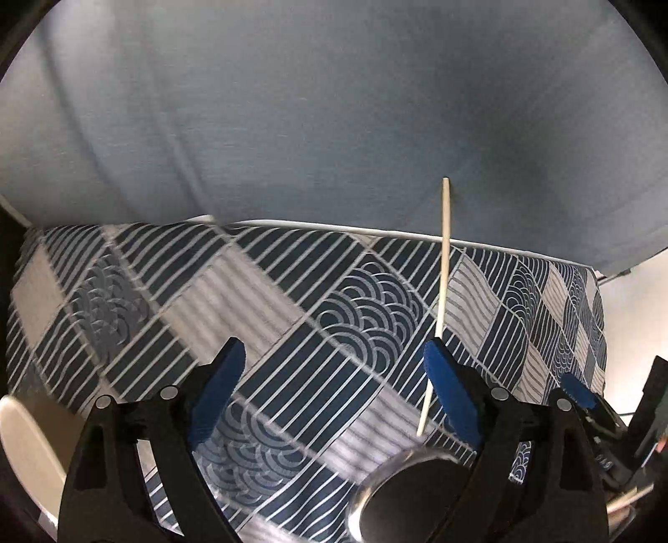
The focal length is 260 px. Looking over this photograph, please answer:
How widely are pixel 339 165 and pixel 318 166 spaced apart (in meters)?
0.01

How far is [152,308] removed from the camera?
14.9 cm

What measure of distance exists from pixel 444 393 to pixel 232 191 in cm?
15.9

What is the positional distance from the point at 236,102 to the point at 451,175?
0.404 ft

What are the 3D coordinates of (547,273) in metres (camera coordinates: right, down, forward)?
(0.315, 0.003, 0.280)

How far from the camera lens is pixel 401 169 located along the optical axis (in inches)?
5.27

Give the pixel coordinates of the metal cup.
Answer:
(400, 497)

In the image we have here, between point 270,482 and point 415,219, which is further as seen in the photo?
point 415,219

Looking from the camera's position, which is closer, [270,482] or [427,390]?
[270,482]

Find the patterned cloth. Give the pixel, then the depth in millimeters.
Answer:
[292,301], 179 millimeters

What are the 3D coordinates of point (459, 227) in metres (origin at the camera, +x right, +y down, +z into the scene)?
(0.113, -0.039, 0.207)

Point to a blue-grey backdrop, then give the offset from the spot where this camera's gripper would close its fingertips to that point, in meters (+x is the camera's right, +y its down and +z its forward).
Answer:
(334, 125), offset (0.001, -0.101, -0.028)

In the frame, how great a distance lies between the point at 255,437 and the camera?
14.3 cm

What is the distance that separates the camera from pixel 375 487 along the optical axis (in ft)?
0.46

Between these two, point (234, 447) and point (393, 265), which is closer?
point (234, 447)

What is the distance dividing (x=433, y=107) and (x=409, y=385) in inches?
7.35

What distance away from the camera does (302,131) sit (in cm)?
10.5

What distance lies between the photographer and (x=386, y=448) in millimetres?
162

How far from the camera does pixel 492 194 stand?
0.492 ft

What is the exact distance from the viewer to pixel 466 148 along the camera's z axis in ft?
0.37
